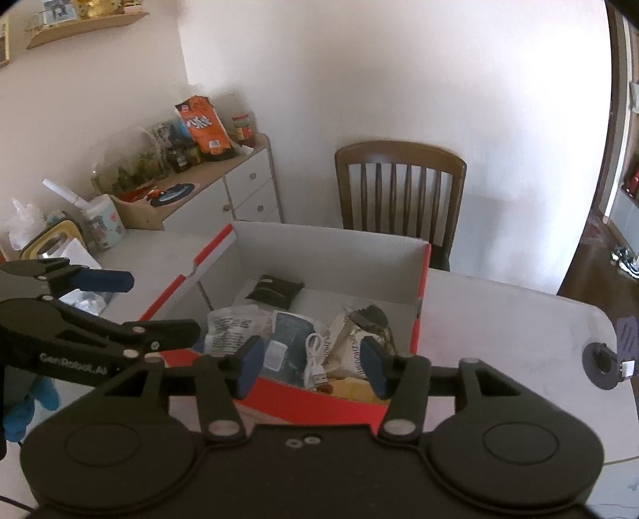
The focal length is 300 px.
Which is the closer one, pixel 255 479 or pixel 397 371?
pixel 255 479

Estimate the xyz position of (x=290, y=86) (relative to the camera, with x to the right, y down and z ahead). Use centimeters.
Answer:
(-8.2, -65.7, 89.8)

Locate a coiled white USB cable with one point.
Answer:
(315,361)

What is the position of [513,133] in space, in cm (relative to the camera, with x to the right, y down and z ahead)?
(63.9, -44.6, 71.6)

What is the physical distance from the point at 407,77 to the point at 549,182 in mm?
600

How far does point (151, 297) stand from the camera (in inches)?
18.53

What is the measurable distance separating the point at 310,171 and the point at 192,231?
0.536 m

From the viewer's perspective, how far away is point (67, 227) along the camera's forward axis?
0.502 m

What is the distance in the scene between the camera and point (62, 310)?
108mm

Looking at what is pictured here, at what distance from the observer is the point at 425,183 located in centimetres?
93.4

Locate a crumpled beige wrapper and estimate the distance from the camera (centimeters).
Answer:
[352, 343], 30.4 centimeters

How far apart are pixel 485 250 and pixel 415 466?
1182 millimetres

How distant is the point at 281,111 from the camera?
97.3 centimetres

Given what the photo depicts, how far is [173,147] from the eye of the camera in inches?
35.69

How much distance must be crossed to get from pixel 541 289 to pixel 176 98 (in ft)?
5.665

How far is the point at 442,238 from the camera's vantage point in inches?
39.34

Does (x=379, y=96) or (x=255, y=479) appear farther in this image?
(x=379, y=96)

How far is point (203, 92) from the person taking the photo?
1.002 m
